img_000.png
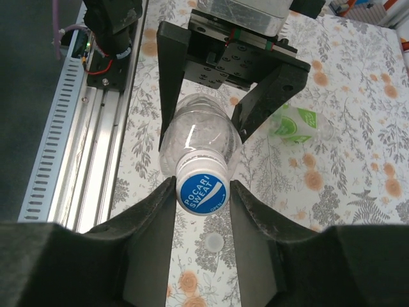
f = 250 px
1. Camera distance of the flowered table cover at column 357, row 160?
about 55.0 cm
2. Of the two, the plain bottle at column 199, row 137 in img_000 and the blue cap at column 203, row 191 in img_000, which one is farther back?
the plain bottle
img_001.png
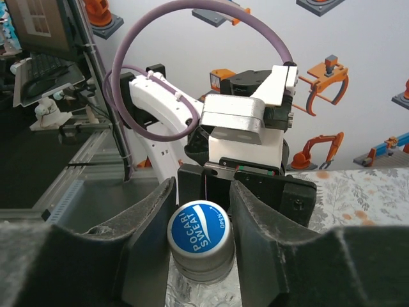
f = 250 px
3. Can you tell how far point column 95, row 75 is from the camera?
about 72.7 cm
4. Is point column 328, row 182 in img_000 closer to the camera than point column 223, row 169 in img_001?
nope
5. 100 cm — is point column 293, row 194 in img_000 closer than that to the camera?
yep
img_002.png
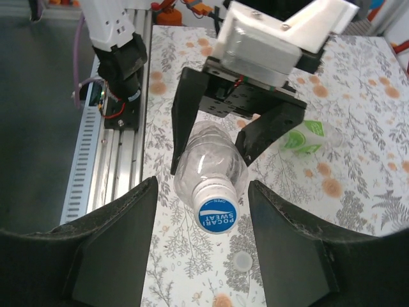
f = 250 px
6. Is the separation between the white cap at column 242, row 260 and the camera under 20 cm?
nope
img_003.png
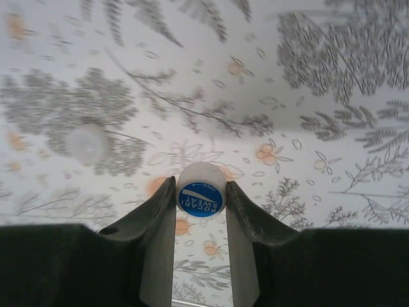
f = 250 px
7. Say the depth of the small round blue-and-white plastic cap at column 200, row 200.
about 13.1 cm
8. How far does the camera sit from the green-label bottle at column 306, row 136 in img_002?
about 49.3 cm
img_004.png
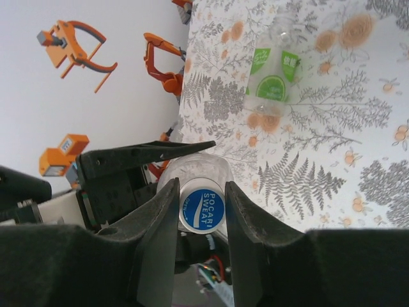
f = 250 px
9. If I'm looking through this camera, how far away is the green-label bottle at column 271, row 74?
about 36.9 cm
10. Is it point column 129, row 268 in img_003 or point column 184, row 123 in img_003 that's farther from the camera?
point column 184, row 123 in img_003
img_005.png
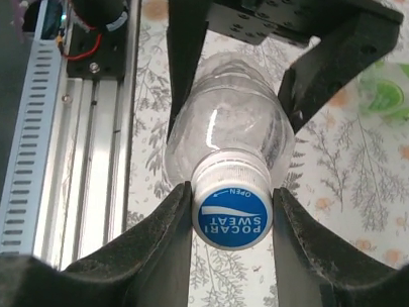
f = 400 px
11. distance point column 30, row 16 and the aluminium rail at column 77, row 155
about 22.0 cm
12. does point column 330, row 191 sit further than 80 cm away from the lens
nope
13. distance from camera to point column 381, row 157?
about 47.0 cm
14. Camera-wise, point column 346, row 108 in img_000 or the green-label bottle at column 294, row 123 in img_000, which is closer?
the green-label bottle at column 294, row 123 in img_000
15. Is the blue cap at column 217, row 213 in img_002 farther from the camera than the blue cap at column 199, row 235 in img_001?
yep
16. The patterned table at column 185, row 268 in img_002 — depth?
about 41.1 cm
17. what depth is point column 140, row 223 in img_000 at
about 8.1 cm
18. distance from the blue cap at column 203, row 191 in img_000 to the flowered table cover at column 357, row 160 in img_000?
about 53.4 cm
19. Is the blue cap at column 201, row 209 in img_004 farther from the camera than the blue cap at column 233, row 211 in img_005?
yep
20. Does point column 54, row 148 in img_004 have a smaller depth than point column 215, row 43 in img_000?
nope
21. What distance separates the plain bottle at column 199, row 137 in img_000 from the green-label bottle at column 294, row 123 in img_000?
about 35.4 cm
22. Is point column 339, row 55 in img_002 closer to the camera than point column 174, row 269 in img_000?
nope
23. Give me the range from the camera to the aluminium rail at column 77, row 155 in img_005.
about 46.7 cm
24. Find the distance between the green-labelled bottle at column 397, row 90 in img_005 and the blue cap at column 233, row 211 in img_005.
about 40.2 cm
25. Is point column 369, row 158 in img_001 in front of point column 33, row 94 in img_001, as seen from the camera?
nope
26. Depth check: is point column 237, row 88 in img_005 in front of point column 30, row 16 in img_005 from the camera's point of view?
yep
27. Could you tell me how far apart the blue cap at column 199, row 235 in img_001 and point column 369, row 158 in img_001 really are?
about 96.5 cm
